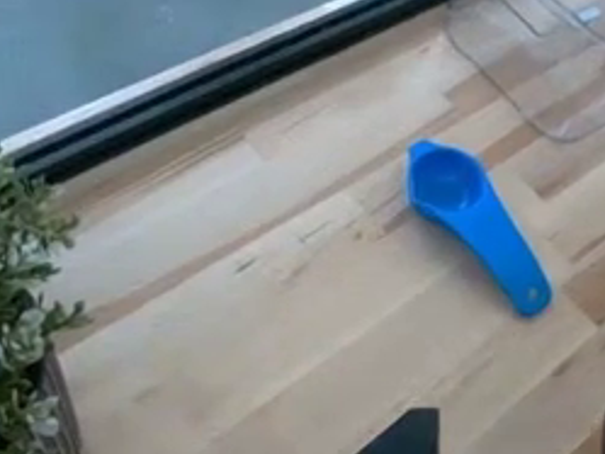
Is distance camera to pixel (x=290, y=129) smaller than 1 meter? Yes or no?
yes
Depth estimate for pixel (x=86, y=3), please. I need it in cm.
roughly 180.8 centimeters
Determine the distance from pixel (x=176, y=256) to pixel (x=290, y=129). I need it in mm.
roughly 122 millimeters
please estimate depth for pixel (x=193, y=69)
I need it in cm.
roughly 55.5 centimeters
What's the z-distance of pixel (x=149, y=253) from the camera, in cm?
roughly 48.7 centimeters
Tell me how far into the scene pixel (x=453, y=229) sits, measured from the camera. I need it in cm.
roughly 49.5 centimeters
